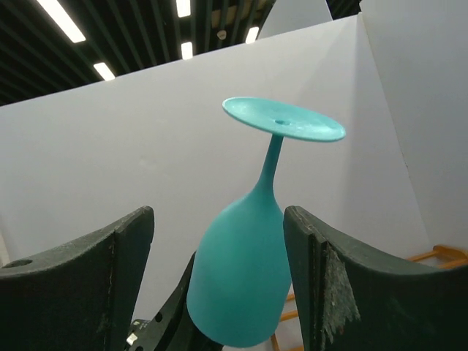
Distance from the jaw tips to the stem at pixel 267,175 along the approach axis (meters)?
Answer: 0.039 meters.
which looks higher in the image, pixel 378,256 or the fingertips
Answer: The fingertips.
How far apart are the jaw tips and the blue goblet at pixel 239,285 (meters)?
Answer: 0.070 meters.
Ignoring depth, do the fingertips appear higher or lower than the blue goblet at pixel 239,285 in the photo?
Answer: Higher.
